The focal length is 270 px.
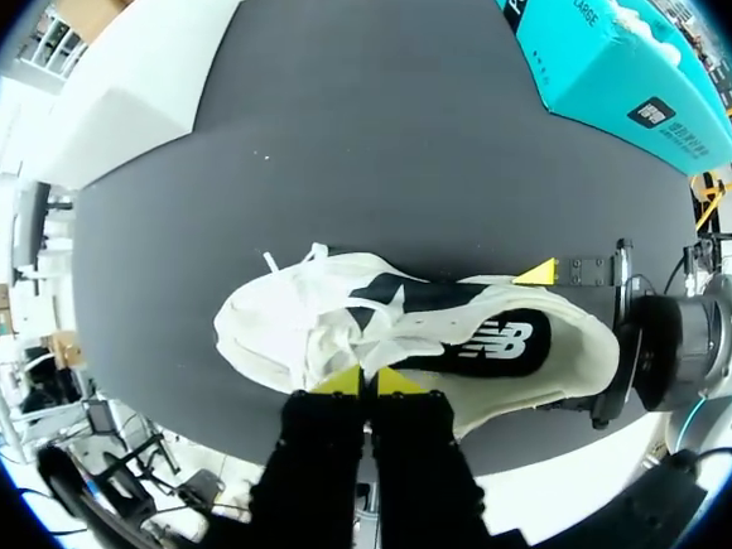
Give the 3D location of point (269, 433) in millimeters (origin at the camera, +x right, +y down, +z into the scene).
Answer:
(-105, 173, 238)

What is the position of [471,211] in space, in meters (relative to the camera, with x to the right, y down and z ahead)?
(0.090, -0.054, 0.212)

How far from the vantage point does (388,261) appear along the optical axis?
8.63 inches

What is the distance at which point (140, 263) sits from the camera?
24.9cm

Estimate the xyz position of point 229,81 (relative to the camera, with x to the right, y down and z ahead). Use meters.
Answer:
(-0.168, -0.237, 0.230)

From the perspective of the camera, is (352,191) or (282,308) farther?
(352,191)

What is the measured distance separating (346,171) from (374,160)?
2.6cm

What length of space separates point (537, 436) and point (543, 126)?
336 mm

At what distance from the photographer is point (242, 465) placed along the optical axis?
42.55 inches

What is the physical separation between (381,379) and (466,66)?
301mm

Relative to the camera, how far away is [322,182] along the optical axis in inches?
8.77

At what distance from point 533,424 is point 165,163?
20.75 inches

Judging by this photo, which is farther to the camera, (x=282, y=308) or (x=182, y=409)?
(x=182, y=409)

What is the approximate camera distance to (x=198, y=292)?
9.41 inches

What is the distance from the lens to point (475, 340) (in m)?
0.179

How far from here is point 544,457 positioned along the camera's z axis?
0.694 ft

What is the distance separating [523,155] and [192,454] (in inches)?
78.53

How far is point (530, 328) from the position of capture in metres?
0.173

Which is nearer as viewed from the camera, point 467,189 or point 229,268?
point 467,189

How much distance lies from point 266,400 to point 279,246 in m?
0.156

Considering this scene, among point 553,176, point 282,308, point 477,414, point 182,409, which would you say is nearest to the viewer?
point 477,414

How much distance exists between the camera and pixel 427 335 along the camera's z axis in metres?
0.128

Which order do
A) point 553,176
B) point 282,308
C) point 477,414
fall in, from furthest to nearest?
point 553,176 > point 282,308 > point 477,414
